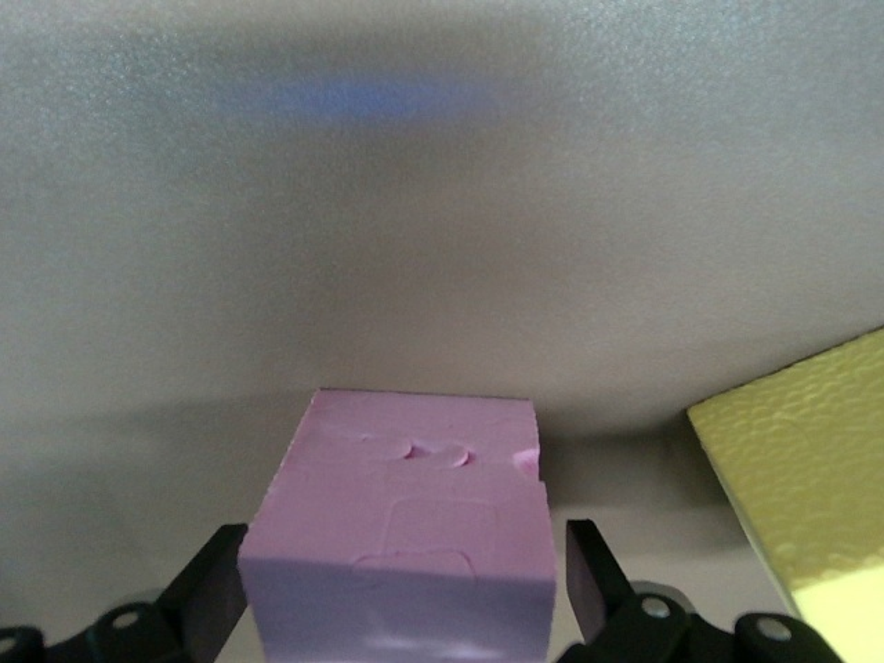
Left or right of the claw is the yellow block near (793, 441)? -> right
Is the pink block near (397, 546) less than 3 centimetres away from the gripper tips or not? (yes/no) -> no
How much up or down, in tool terms, separates the jaws' aim from the yellow block near (793, 441)? (in centimetres) -> up: 3.9 centimetres
